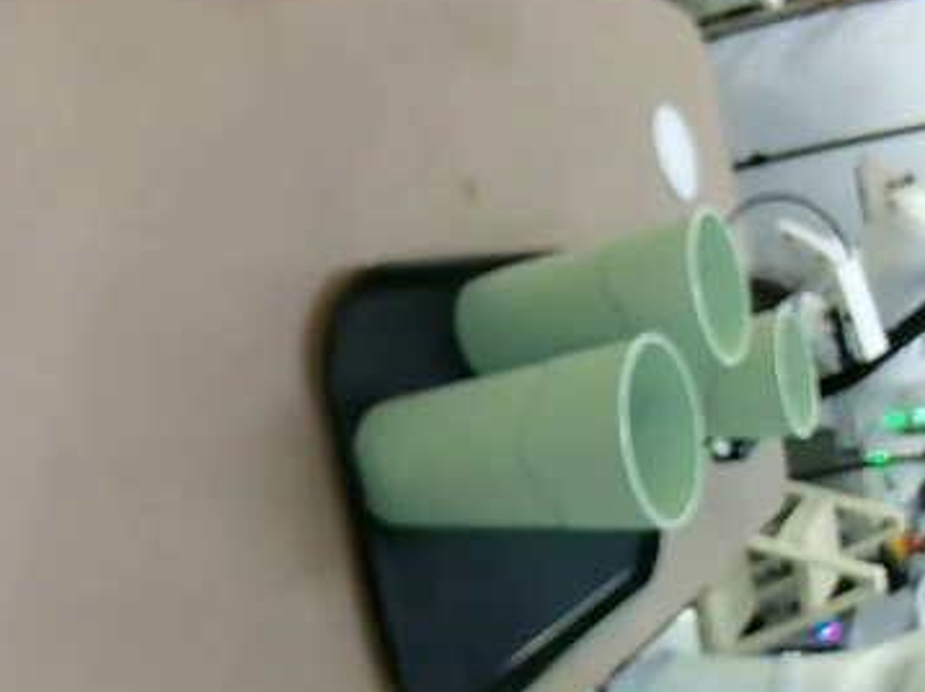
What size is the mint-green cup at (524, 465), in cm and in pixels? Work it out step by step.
True span: about 16.9 cm
Edges: (370, 505), (700, 421)
Span in the image = sqrt((700 - 370)^2 + (505 - 421)^2) = 341 px
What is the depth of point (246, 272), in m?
0.429
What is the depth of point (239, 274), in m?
0.425
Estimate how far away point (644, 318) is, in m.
0.483
